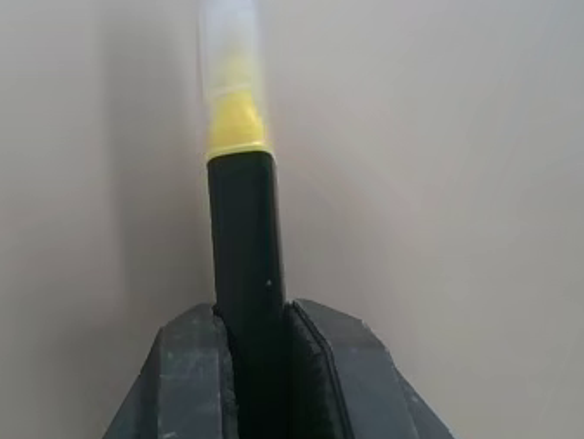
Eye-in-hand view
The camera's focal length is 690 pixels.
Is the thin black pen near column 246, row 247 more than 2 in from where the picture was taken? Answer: yes
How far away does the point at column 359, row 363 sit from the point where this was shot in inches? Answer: 2.9
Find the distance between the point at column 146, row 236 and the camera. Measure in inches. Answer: 4.2
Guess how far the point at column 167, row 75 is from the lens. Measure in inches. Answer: 4.9
